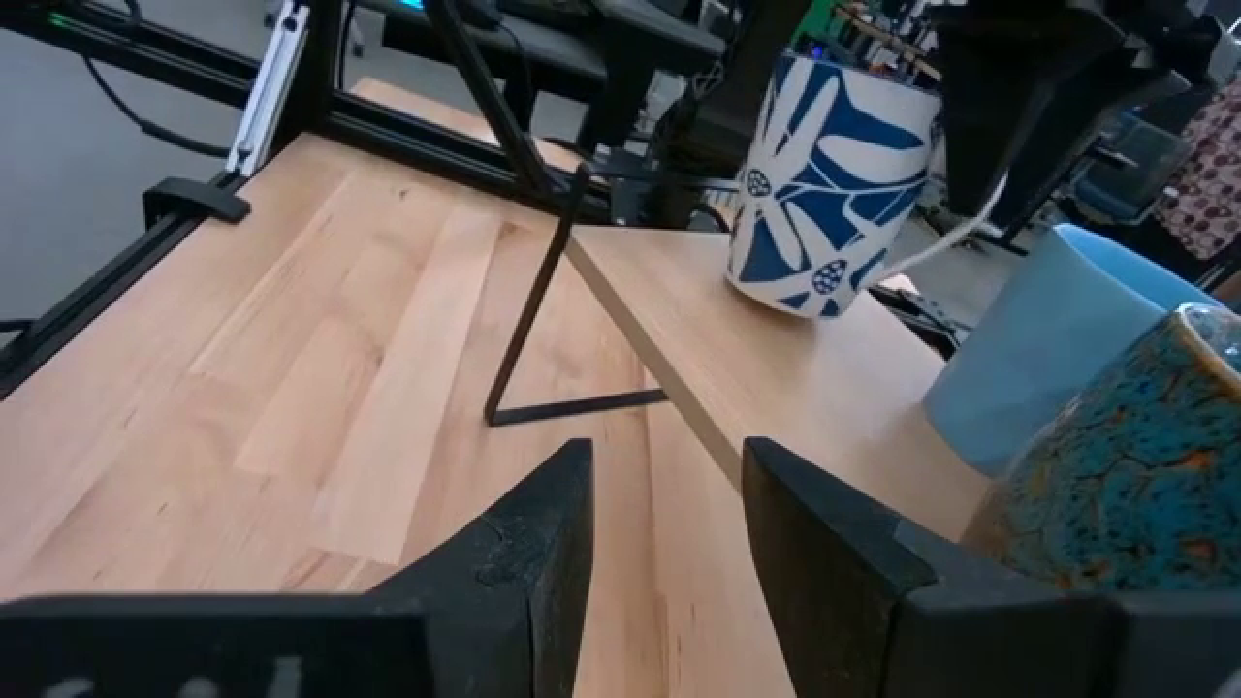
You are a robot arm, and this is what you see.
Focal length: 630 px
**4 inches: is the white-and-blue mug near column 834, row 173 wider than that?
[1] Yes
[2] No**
[2]

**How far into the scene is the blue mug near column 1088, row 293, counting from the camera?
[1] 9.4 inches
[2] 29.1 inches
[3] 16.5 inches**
[1]

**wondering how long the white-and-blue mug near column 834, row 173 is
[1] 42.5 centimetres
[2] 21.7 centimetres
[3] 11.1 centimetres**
[3]

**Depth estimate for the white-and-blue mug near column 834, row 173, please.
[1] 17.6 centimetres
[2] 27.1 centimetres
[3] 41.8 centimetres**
[2]

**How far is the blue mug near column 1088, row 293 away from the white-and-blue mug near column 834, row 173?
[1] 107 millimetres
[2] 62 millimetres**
[1]

